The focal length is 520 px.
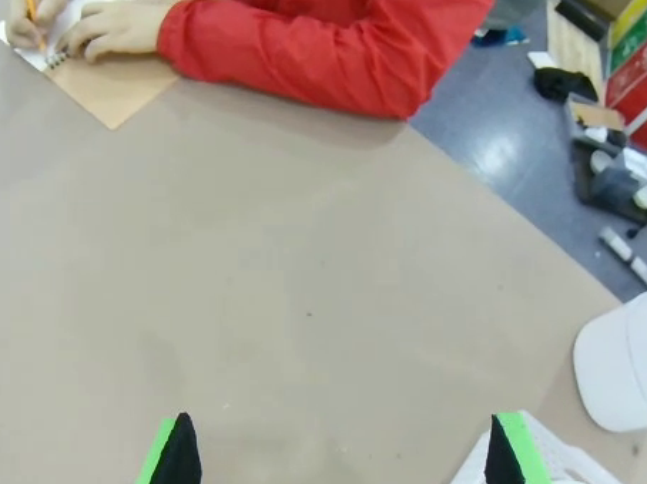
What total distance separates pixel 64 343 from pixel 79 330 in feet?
0.059

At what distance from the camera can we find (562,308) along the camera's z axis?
523 mm

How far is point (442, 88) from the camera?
6.117ft

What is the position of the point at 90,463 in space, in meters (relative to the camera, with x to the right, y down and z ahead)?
(-0.201, 0.184, 0.380)

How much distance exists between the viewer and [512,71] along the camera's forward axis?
2.007 metres

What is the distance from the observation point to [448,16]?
0.496 meters

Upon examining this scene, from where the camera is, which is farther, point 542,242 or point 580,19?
point 580,19

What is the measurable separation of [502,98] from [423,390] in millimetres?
1734

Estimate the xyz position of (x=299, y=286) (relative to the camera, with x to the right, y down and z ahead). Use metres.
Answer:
(-0.022, 0.042, 0.482)

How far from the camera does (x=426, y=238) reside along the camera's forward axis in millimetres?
529

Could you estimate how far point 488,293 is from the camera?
0.515 meters

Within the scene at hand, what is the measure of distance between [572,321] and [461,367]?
153mm

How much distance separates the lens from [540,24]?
7.273 ft

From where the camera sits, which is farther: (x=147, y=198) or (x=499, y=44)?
(x=499, y=44)

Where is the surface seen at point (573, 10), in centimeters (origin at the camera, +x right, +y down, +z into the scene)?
(124.4, -120.6, 223.3)

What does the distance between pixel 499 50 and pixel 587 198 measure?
0.767m

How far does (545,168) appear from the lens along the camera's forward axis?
1804 mm

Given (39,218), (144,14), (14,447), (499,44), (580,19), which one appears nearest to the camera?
(14,447)

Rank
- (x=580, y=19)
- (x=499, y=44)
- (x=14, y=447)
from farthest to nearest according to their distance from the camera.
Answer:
(x=580, y=19)
(x=499, y=44)
(x=14, y=447)

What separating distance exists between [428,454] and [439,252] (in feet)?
0.673

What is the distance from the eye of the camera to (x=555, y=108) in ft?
6.468

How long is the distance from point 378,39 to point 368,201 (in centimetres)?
17.3

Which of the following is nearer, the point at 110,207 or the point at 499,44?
the point at 110,207
